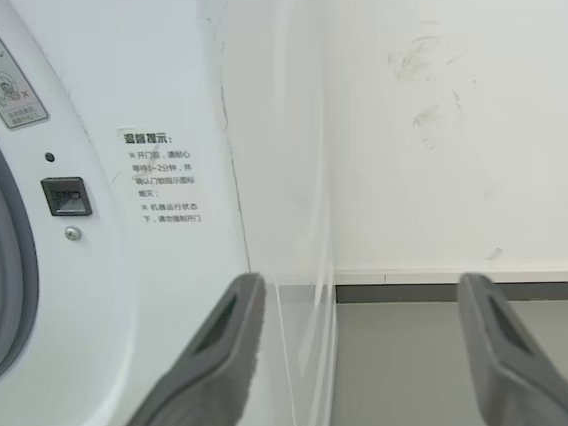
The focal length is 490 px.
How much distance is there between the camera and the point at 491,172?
2.740ft

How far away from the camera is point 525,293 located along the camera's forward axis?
905 mm

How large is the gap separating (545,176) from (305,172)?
523mm

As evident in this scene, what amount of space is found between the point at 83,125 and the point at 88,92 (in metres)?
0.016

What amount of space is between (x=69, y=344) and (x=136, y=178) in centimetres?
15.3

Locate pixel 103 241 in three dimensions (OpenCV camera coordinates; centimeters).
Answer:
(-10.3, 1.7, 30.4)

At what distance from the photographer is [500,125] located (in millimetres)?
804

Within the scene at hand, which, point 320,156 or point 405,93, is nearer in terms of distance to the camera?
point 320,156

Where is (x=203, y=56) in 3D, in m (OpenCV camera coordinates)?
(-0.034, -0.069, 0.232)

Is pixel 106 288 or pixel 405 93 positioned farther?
pixel 405 93

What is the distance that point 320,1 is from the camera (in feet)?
2.557

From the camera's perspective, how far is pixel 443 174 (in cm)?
85.4

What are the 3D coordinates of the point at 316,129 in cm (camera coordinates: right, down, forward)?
(4.2, -10.4, 63.2)

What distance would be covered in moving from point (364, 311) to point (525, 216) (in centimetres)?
35.3

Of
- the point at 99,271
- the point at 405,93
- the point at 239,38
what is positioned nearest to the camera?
the point at 239,38

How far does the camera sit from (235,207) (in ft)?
0.862

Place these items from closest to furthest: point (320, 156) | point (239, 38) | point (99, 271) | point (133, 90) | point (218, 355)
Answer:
point (218, 355) < point (133, 90) < point (239, 38) < point (99, 271) < point (320, 156)

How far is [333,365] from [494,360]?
74.0 centimetres

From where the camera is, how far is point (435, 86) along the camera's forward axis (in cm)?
80.1

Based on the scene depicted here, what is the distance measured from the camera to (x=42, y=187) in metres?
0.294

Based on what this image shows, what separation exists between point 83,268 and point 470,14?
0.683 m

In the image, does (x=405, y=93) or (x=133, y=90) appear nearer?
(x=133, y=90)

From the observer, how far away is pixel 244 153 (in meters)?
0.277
